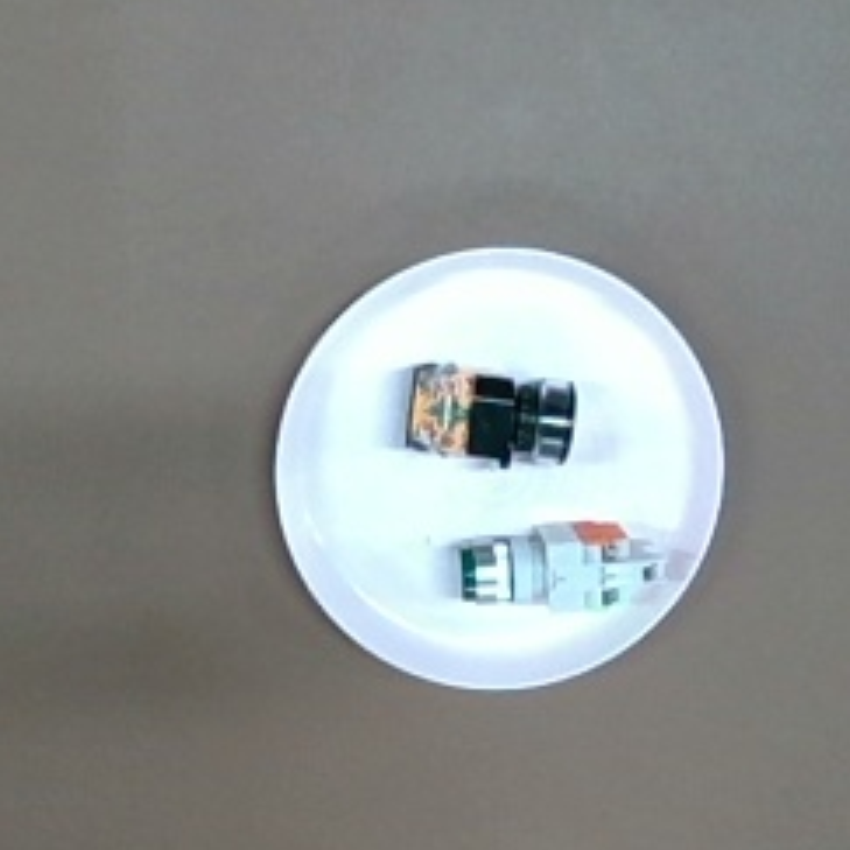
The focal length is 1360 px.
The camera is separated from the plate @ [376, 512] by 22 inches.
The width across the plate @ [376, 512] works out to 7 inches.
